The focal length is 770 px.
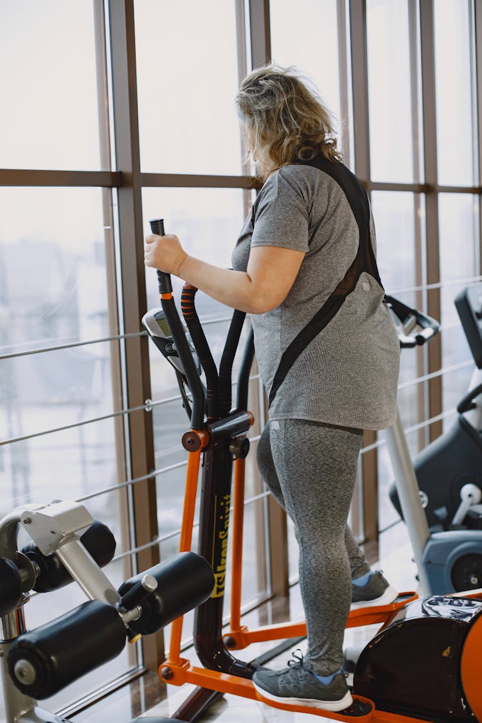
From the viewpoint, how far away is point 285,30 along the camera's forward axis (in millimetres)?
3086

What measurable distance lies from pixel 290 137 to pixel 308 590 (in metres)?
1.10

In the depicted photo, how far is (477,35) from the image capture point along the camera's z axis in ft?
14.4

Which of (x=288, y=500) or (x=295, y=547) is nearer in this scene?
(x=288, y=500)

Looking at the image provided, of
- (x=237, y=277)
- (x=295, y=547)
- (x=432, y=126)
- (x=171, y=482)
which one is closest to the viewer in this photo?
(x=237, y=277)

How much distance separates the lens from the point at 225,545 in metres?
2.13

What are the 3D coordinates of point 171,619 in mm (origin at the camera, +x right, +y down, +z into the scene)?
(-115, 431, 1282)

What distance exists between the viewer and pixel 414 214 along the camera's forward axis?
4.01 metres

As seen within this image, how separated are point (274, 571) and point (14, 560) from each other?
1.79 m

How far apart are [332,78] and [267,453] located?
1.95 m

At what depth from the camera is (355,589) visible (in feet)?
7.33

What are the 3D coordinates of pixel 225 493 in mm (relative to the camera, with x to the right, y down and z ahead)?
(-41, 363, 2105)

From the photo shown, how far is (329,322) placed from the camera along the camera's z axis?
1.79 meters

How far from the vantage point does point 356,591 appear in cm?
223

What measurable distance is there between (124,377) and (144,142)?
2.51ft

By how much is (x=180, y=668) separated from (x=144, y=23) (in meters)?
1.96

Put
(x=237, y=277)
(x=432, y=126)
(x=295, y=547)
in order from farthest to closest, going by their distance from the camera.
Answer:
(x=432, y=126) → (x=295, y=547) → (x=237, y=277)

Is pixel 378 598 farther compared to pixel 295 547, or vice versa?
pixel 295 547

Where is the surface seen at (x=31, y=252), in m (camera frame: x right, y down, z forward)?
(-0.59, -0.31, 2.16)

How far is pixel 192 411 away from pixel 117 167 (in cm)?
83

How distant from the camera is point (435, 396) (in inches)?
165

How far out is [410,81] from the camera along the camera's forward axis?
3924 millimetres

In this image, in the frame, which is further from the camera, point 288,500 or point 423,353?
point 423,353
